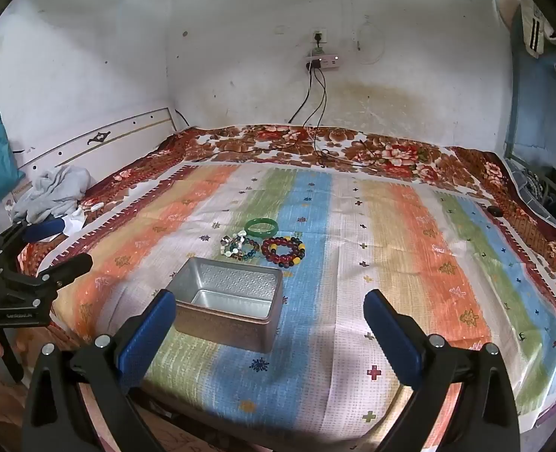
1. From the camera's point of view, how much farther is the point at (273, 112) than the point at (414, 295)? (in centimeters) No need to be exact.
The point at (273, 112) is 85 centimeters farther back.
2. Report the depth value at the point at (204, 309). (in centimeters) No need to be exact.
Roughly 24 centimeters from the viewpoint.
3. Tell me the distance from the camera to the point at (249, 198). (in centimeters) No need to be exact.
63 centimeters or so.
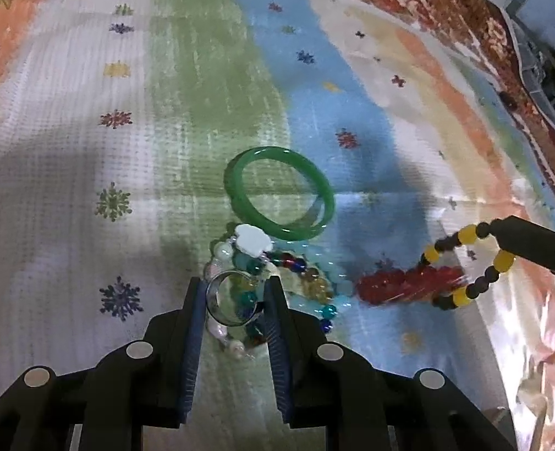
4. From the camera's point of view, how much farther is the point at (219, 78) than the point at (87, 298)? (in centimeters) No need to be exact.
The point at (219, 78) is 11 centimeters farther back.
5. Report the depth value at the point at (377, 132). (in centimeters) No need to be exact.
Roughly 31 centimeters from the viewpoint.
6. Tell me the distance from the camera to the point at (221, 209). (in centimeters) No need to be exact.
20 centimeters or so.
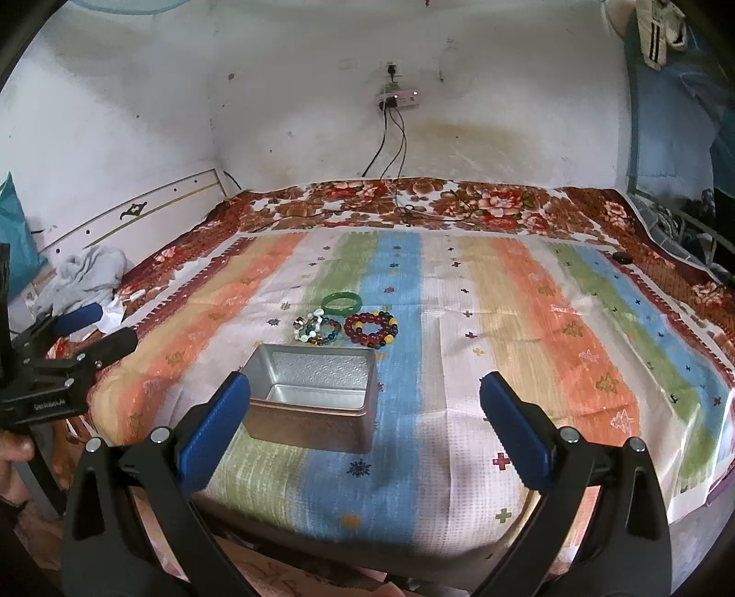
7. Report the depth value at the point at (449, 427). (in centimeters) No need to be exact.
Roughly 26 centimeters from the viewpoint.
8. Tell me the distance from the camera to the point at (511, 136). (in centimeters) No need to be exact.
96 centimeters or so.
